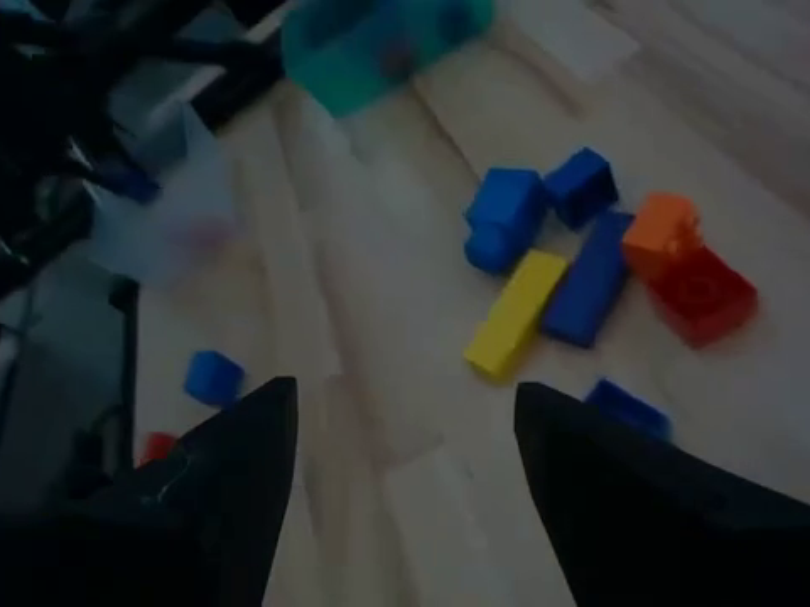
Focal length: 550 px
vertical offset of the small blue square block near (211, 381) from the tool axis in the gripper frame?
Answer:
down: 12.8 centimeters
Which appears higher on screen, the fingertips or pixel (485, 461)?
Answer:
the fingertips
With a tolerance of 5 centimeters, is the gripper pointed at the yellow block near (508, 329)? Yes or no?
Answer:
no
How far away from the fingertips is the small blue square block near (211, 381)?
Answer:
~29.7 centimeters
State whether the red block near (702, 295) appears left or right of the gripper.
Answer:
right
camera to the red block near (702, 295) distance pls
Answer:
~24.0 centimeters
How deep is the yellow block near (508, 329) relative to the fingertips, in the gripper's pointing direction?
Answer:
~17.4 centimeters
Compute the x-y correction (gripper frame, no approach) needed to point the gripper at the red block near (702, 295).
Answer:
right: 14.1 centimeters, down: 2.4 centimeters
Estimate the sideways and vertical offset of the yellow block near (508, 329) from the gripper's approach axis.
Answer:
right: 6.8 centimeters, down: 5.9 centimeters
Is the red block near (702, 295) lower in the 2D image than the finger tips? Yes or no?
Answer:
no
